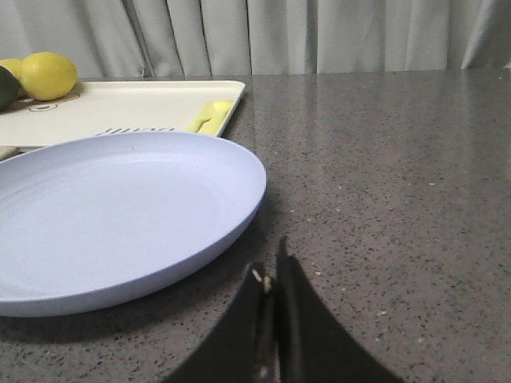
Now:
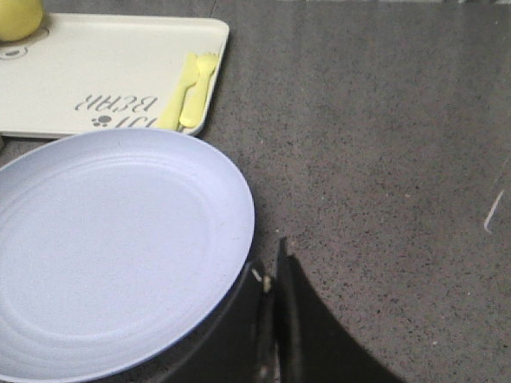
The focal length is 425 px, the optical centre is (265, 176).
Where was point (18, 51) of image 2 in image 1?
[49, 106]
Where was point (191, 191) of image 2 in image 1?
[202, 183]
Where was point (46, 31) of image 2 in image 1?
[77, 95]
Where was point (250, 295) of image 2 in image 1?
on the gripper
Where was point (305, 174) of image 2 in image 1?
[320, 172]
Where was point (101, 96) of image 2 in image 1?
[121, 129]
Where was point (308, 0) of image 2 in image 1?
[319, 73]
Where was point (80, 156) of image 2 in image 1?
[92, 157]
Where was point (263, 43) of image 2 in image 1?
[277, 97]
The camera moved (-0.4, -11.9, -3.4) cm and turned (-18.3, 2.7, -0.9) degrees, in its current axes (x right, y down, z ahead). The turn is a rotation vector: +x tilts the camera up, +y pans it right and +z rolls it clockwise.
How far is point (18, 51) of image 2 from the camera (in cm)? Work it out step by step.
In image 1: (49, 106)
Lens distortion: small
Without the rotation = (49, 106) rotated by (18.3, -2.7, 0.9) degrees = (-2, -55)
Shift in y = -55 - 51 = -106 px
Pixels from centre = -55 - 176 = -231 px
Depth = (focal length * move down - pixels from centre * move ahead) / shift = (425 * (-11.9) - (-231) * (-3.4)) / (-106) = (-5057.5 - 785.4) / (-106) = -5842.9 / (-106) = 55.1 cm
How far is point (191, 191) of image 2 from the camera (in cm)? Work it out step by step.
In image 1: (202, 183)
Lens distortion: small
Without the rotation = (202, 183) rotated by (18.3, -2.7, 0.9) degrees = (179, 41)
Shift in y = 41 - 191 = -150 px
Pixels from centre = 41 - 176 = -135 px
Depth = (focal length * move down - pixels from centre * move ahead) / shift = (425 * (-11.9) - (-135) * (-3.4)) / (-150) = (-5057.5 - 459) / (-150) = -5516.5 / (-150) = 36.8 cm
